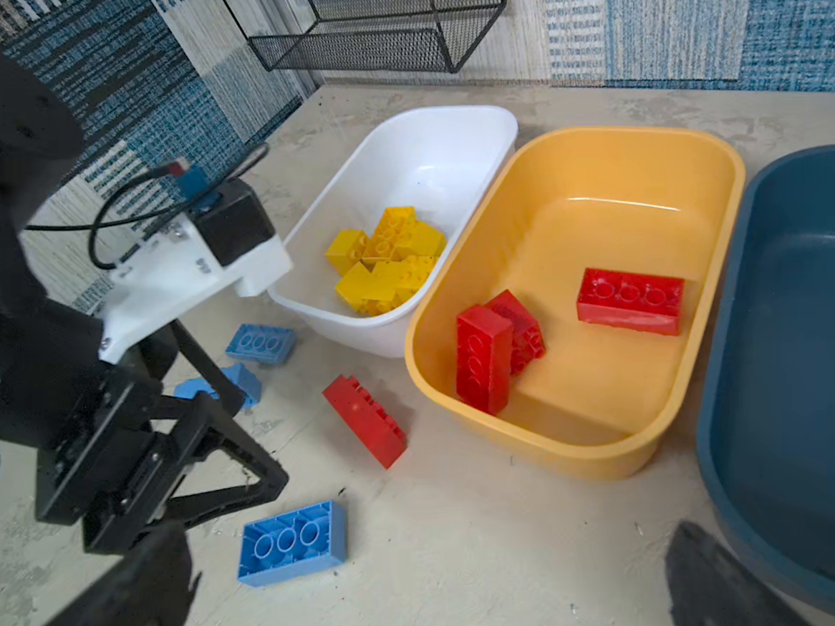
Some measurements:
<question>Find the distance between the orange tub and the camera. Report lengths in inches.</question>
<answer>16.2</answer>
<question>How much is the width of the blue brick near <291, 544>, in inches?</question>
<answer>1.6</answer>
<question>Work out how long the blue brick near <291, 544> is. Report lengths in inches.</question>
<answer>2.8</answer>
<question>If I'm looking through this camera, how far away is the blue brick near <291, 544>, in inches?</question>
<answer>11.8</answer>
